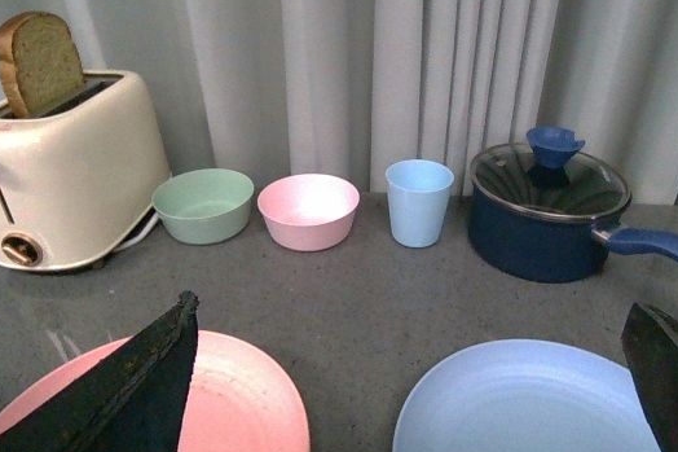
Query: The pink plate at (241, 415): offset from the fingertips, in the hand frame? Roughly is fine. Reply in plain English.
Result: 100 mm to the left, 260 mm down and 176 mm forward in the gripper frame.
Query: Give the horizontal offset in the image from the fingertips to the blue plate at (532, 429). Roughly is fine. Reply in plain English.
Result: Probably 118 mm to the right.
Query: Quick one: depth of the blue plate at (532, 429)? Roughly is fine. Reply in plain English.
Result: The depth is 384 mm.
Query: What vertical jog, in the gripper's frame, puts the fingertips in line with the blue plate at (532, 429)? Roughly is fine. Reply in plain English.
Result: Just 270 mm down.
